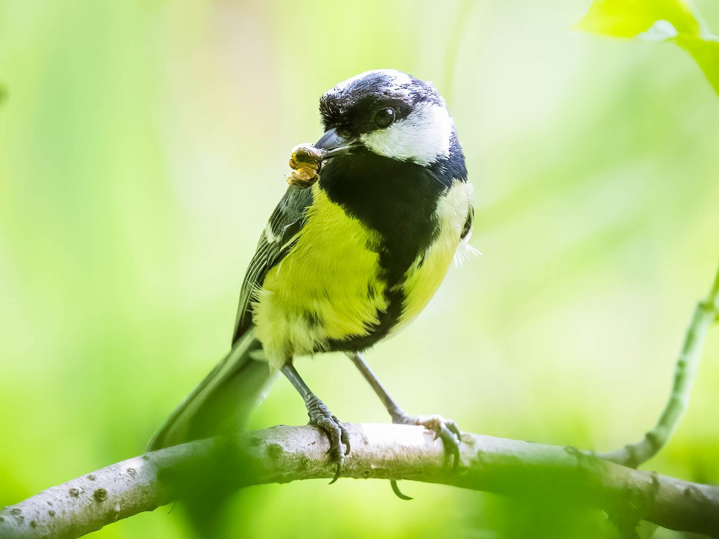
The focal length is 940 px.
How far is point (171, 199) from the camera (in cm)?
24.2
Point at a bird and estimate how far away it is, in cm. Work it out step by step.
Location: (344, 259)
Edges: (232, 431), (436, 92)
Size in the image = √((436 - 232)² + (431 - 92)²) = 396 px
Physical size ≈ 9.0 cm
Depth = focal length · physical size / size in the image = 940 · 9.0 / 396 = 21.4 cm
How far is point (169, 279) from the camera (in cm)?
23.2
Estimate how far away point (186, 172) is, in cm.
24.4
